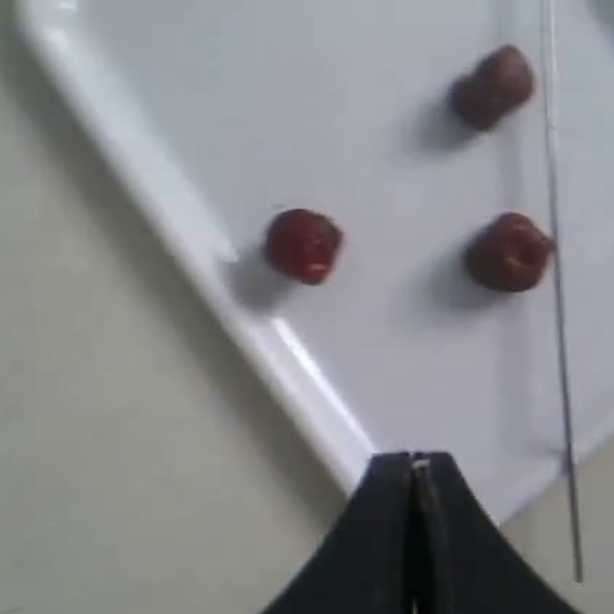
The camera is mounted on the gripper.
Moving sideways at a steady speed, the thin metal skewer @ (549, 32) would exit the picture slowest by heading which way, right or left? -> Left.
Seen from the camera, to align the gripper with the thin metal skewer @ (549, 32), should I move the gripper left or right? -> Right.
